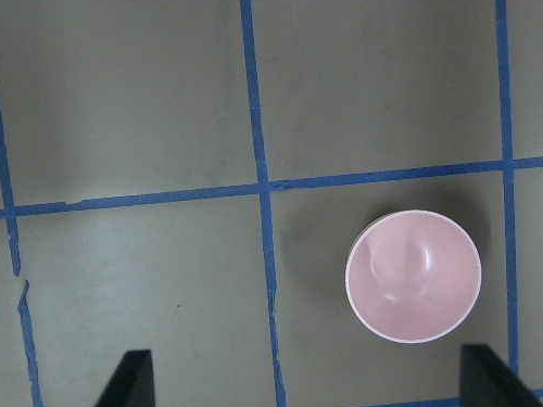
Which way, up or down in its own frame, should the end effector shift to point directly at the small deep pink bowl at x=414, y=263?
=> down
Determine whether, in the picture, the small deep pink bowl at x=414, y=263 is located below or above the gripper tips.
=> above
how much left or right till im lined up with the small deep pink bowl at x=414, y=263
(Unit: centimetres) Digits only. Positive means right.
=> +12.9
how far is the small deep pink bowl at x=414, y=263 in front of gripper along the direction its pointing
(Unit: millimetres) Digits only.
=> 326
